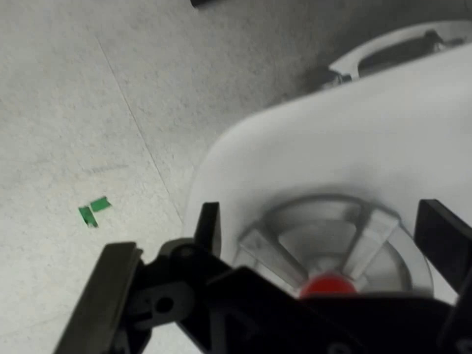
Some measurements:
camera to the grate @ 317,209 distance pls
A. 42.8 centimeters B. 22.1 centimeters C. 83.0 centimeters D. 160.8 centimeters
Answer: B. 22.1 centimeters
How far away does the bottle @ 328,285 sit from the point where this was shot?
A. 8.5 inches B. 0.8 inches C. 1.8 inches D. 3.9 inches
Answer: A. 8.5 inches
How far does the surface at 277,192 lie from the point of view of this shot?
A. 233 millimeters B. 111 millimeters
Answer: A. 233 millimeters
